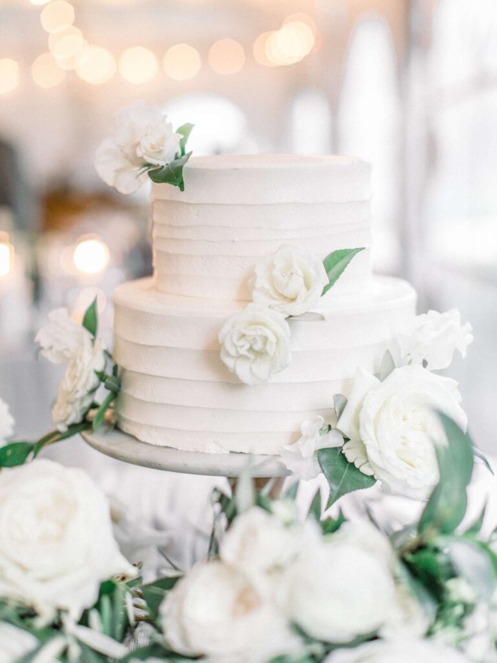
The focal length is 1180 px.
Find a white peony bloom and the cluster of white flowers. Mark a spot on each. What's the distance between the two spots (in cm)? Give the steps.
White peony bloom: at (400, 427), depth ≈ 76.9 cm
Cluster of white flowers: at (269, 313), depth ≈ 79.2 cm
Offset across the image ≈ 11.3 cm
Depth offset = 79.2 − 76.9 = 2.3 cm
Total distance = √(offset across the image² + depth offset²) = √(11.3² + 2.3²) = 11.5 cm
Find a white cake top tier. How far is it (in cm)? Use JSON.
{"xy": [271, 180], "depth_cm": 84.4}
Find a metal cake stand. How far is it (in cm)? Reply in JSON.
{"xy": [184, 458], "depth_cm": 83.3}
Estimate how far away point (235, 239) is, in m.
0.852
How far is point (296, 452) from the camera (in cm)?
81.8
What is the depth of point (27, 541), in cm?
64.3
